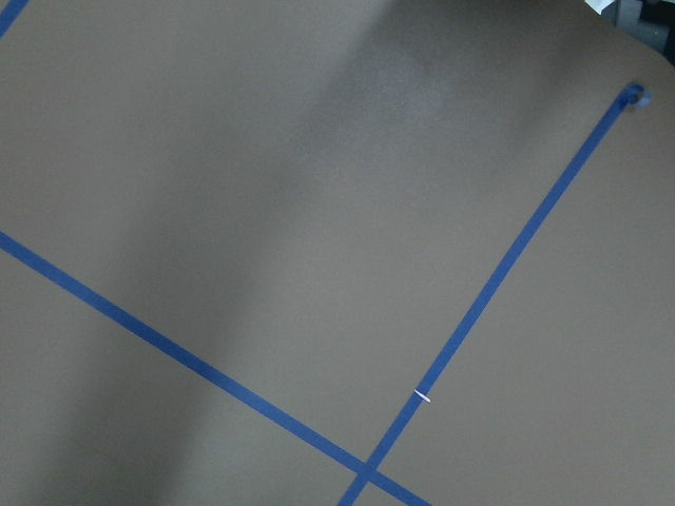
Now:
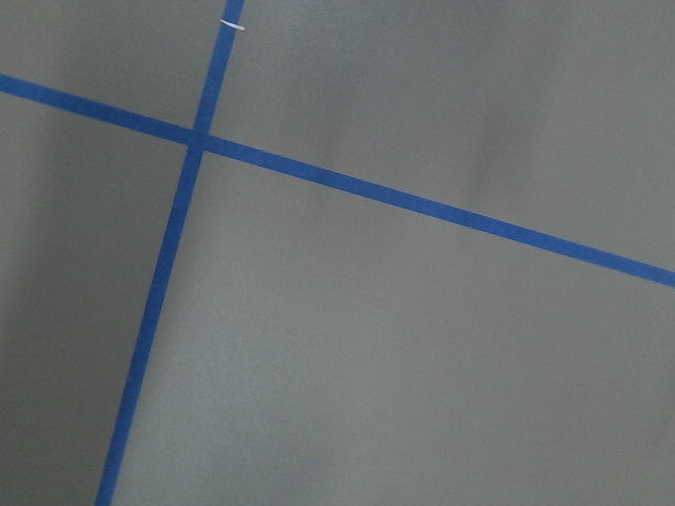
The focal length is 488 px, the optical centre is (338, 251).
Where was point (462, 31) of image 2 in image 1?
[585, 444]
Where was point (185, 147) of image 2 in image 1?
[355, 474]
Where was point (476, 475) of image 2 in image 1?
out of view
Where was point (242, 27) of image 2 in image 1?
[428, 399]
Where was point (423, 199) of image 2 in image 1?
out of view
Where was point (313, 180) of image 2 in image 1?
out of view
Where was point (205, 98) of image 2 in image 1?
[383, 443]
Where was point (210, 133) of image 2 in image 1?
[378, 469]
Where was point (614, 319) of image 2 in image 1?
out of view
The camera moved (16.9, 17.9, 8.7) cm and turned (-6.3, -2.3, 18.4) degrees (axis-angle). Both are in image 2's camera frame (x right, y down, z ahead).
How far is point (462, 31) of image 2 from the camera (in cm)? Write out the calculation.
Same point in image 1: (585, 444)
Lens distortion: small
Without the rotation = (585, 444) rotated by (6.3, 2.3, -18.4) degrees = (643, 300)
Shift in y = 300 - 31 = 269 px
Pixels from centre = 300 - 251 = 49 px
Depth = (focal length * move down - pixels from centre * move ahead) / shift = (488 * 17.9 - 49 * 8.7) / 269 = (8735.2 - 426.3) / 269 = 8308.9 / 269 = 30.9 cm
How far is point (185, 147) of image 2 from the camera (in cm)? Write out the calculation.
Same point in image 1: (355, 474)
Lens distortion: small
Without the rotation = (355, 474) rotated by (6.3, 2.3, -18.4) degrees = (432, 395)
Shift in y = 395 - 147 = 248 px
Pixels from centre = 395 - 251 = 144 px
Depth = (focal length * move down - pixels from centre * move ahead) / shift = (488 * 17.9 - 144 * 8.7) / 248 = (8735.2 - 1252.8) / 248 = 7482.4 / 248 = 30.2 cm
